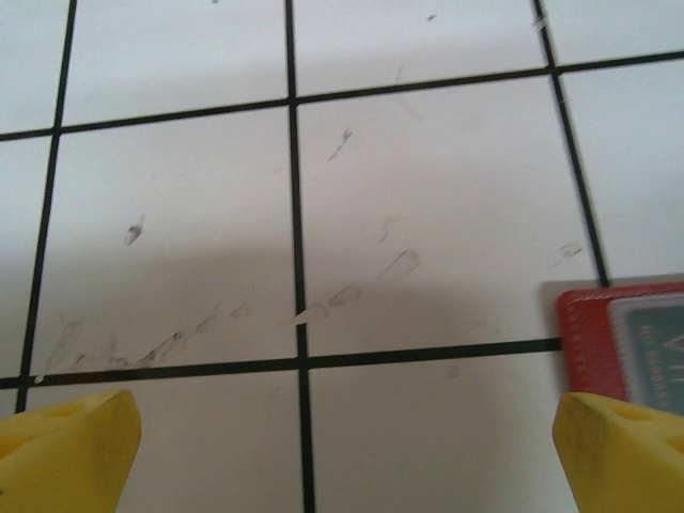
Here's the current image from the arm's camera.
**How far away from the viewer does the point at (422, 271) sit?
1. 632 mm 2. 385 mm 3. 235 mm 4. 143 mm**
4

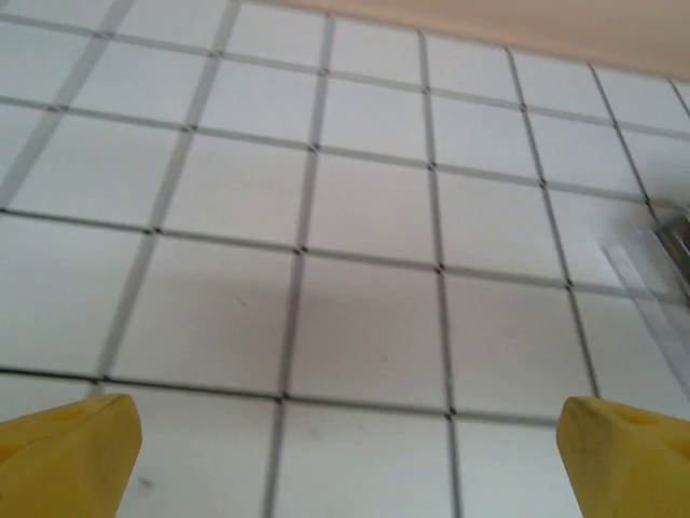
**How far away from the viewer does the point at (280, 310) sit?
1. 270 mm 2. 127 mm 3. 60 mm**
1

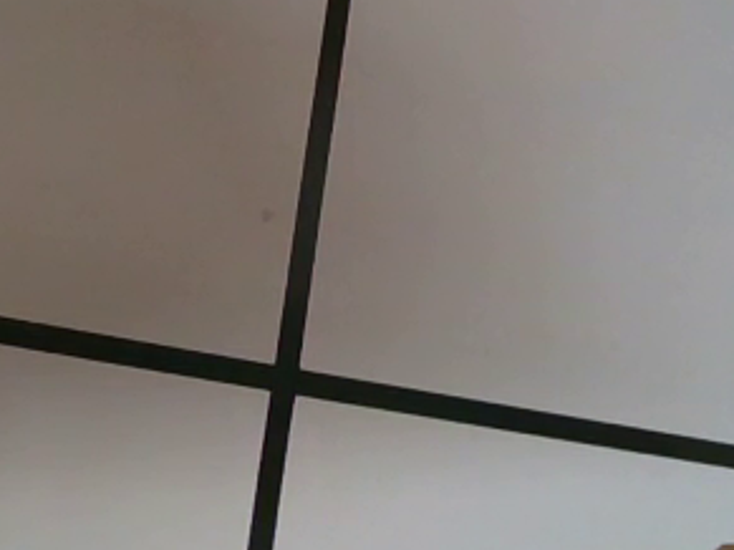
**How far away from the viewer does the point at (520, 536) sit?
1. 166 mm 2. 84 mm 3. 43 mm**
1

